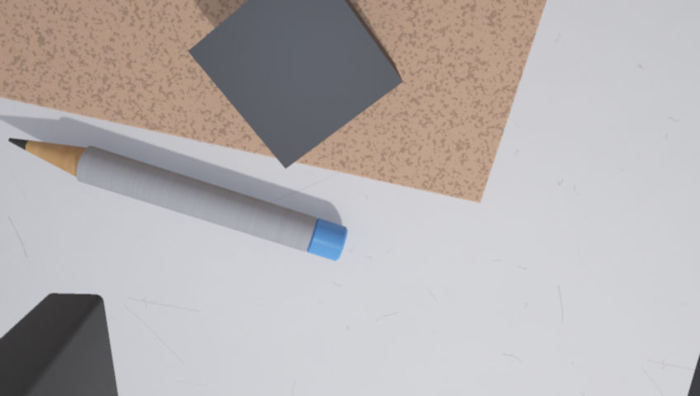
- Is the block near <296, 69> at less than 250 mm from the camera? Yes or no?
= Yes.
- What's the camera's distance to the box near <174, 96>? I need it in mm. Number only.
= 212
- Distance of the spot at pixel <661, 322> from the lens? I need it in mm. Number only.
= 280
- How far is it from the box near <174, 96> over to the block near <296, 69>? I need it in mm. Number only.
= 68
